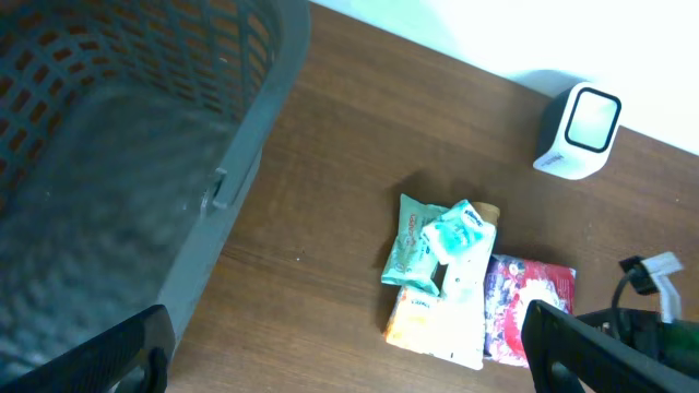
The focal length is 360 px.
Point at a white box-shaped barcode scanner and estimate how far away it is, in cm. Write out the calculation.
Position in the image: (581, 114)
Endpoints: (562, 176), (592, 85)
Span in pixels = sqrt((592 - 562)^2 + (176 - 85)^2) = 96 px
Physical span: about 14.0 cm
Depth = focal length * physical span / span in pixels = 360 * 14.0 / 96 = 52.5 cm
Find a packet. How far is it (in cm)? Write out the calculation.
Position in the image: (411, 263)
Endpoints: (410, 284), (429, 204)
Span in pixels = sqrt((429 - 410)^2 + (284 - 204)^2) = 82 px
Physical span: about 11.4 cm
Depth = focal length * physical span / span in pixels = 360 * 11.4 / 82 = 50.0 cm
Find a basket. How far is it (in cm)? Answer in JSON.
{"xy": [146, 83], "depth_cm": 44.4}
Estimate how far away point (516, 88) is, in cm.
59.8
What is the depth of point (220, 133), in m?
0.460
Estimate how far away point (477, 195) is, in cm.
54.0
